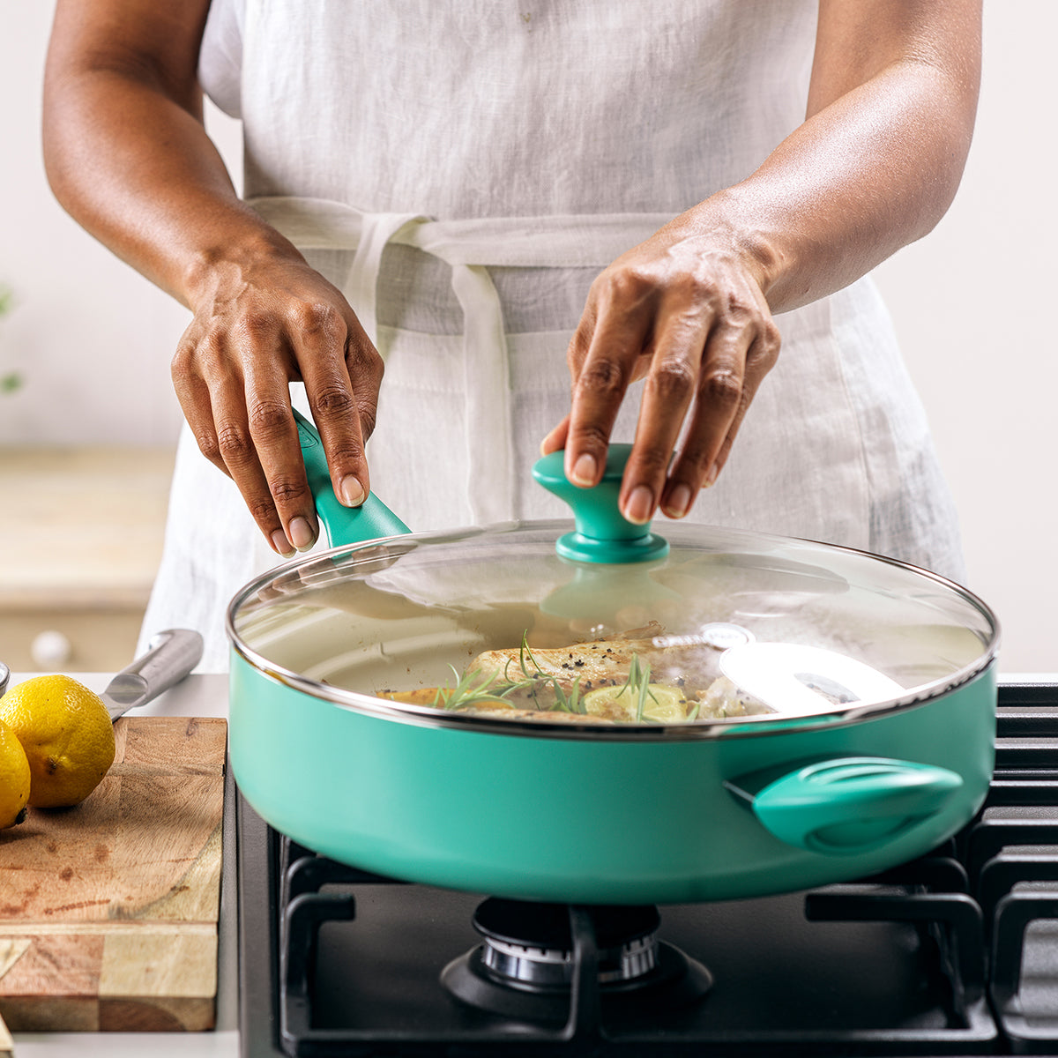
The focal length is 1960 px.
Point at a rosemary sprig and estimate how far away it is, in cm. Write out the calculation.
Location: (470, 689)
Edge pixels: (434, 697), (513, 684)
Size in the image = √((513 − 434)² + (697 − 684)²) = 80 px
Real size ≈ 3.2 cm
Distance = focal length × real size / size in the image = 1960 × 3.2 / 80 = 78.4 cm
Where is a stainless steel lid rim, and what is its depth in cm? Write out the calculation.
Location: (691, 567)
Edge pixels: (226, 614), (998, 625)
Size in the image = √((998 − 226)² + (625 − 614)²) = 772 px
Real size ≈ 32.9 cm
Distance = focal length × real size / size in the image = 1960 × 32.9 / 772 = 83.5 cm
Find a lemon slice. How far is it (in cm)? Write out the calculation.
Location: (629, 704)
Edge pixels: (584, 702), (691, 704)
Size in the image = √((691 − 584)² + (704 − 702)²) = 107 px
Real size ≈ 4.2 cm
Distance = focal length × real size / size in the image = 1960 × 4.2 / 107 = 76.9 cm
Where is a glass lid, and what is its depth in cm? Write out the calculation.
Location: (609, 630)
Edge pixels: (228, 620), (995, 636)
Size in the image = √((995 − 228)² + (636 − 620)²) = 767 px
Real size ≈ 31.8 cm
Distance = focal length × real size / size in the image = 1960 × 31.8 / 767 = 81.3 cm
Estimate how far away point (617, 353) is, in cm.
82.0
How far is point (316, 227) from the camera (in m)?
1.253
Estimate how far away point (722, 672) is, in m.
0.778
